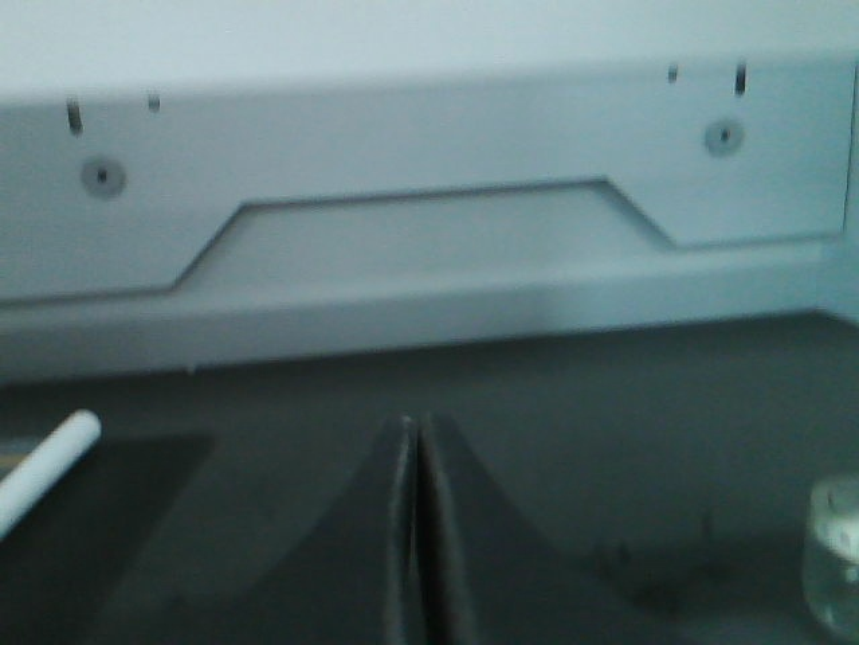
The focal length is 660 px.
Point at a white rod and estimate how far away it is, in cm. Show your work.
Location: (43, 466)
Opposite edges: (27, 457), (54, 483)
Size in the image = sqrt((54 - 27)^2 + (483 - 457)^2) = 37 px
True size: about 3.5 cm
Distance = focal length * true size / size in the image = 660 * 3.5 / 37 = 62.4 cm
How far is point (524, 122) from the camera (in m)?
0.911
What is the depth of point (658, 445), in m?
0.656
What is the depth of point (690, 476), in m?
0.597
